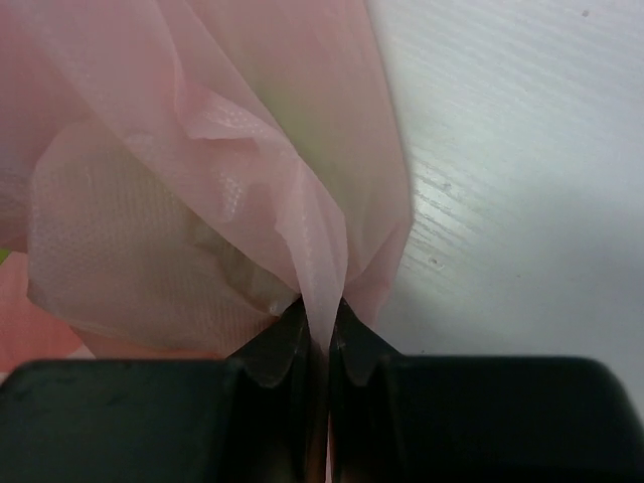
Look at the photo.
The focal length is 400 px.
<question>Of the spot at pixel (x=392, y=374) and the bag at (x=201, y=181), which has the smaller depth?</question>
<answer>The spot at pixel (x=392, y=374)</answer>
<question>Of the spot at pixel (x=567, y=87) and the spot at pixel (x=119, y=24), which has the smaller depth?</question>
<answer>The spot at pixel (x=567, y=87)</answer>
<question>Less than 9 cm from the camera: is that where the spot at pixel (x=131, y=143) is? (Y/N)</question>
<answer>N</answer>
<question>Please report the distance between the lens and the spot at pixel (x=423, y=54).</question>
<answer>14.4 cm</answer>
